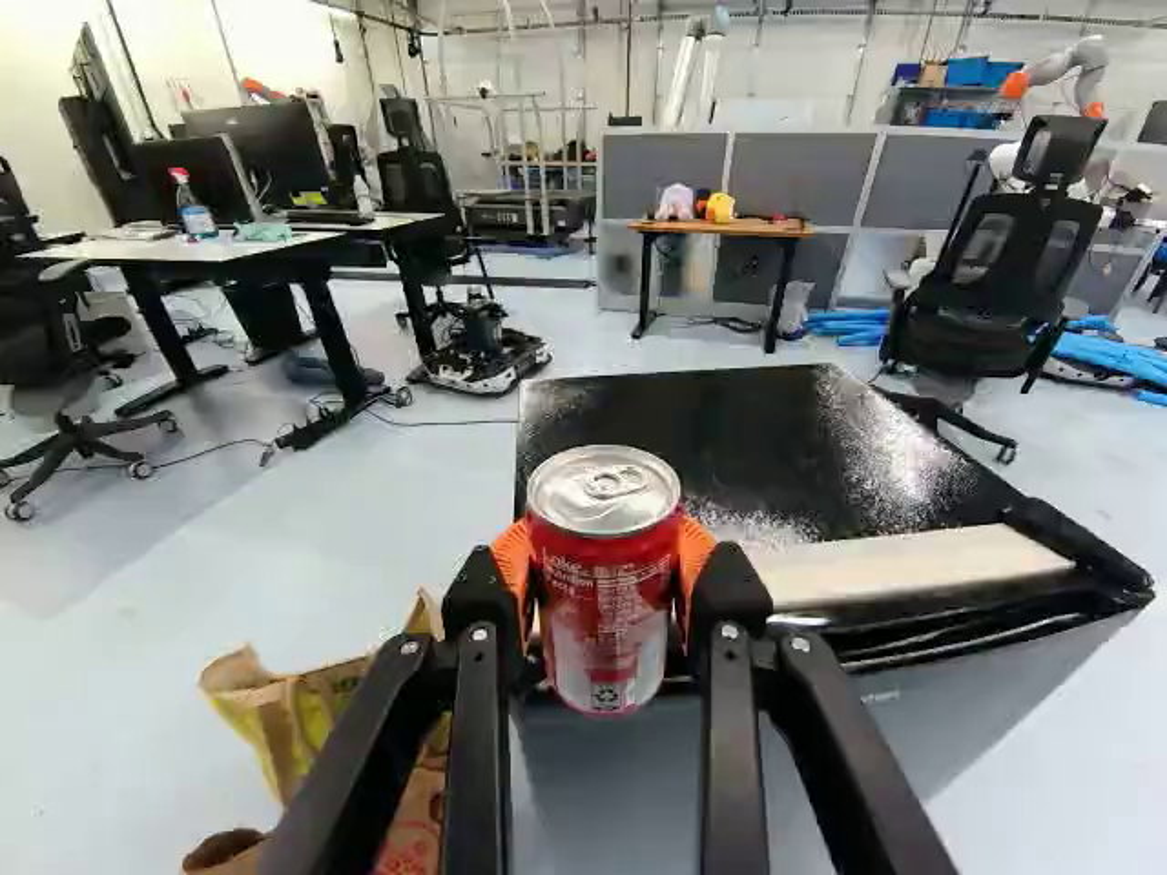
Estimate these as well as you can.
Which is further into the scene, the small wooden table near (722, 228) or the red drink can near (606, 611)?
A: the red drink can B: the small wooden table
B
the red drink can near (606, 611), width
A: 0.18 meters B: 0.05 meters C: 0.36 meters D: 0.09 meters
B
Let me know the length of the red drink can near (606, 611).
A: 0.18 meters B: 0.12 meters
B
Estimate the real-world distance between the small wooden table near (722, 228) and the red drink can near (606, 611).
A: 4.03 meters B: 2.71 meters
B
